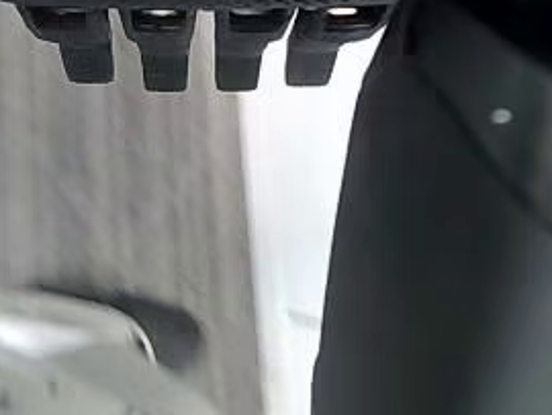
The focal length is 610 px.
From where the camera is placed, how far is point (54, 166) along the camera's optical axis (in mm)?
609

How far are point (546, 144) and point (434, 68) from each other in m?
0.01

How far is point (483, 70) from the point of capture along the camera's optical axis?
0.05 meters

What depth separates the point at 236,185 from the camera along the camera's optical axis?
2.171 ft

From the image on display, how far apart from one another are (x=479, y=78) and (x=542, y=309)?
0.02m

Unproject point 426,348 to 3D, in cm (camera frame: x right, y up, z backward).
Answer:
(1.4, -1.3, -6.1)

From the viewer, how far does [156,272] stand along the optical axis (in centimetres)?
63.6

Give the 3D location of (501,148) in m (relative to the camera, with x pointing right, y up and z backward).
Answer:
(0.017, 0.005, -0.048)

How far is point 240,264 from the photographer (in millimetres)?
661

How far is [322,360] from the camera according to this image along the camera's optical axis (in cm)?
8.7

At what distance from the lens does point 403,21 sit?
62 millimetres

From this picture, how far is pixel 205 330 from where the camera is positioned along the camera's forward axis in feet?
2.13

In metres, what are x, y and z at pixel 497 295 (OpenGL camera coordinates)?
(0.017, -0.007, -0.051)

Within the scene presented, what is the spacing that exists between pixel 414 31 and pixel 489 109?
0.045 feet

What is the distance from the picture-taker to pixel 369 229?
0.230 feet

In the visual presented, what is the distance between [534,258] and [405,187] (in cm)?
1.6
